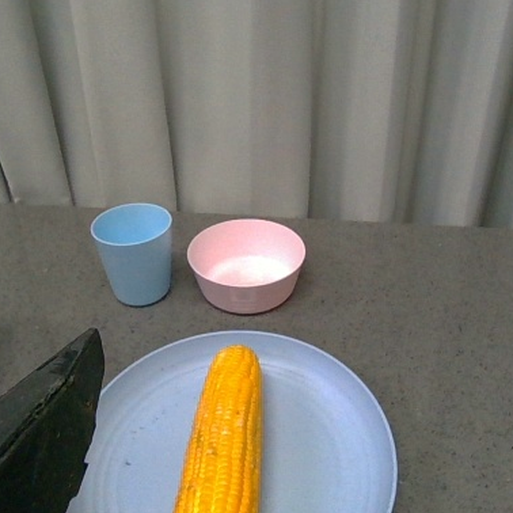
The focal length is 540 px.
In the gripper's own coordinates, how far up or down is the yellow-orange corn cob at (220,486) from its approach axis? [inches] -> Go 9.1 in down.
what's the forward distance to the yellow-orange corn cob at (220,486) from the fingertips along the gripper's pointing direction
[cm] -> 12.4 cm from the fingertips.
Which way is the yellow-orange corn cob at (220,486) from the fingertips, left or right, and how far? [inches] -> 1.5 in to the left, roughly.
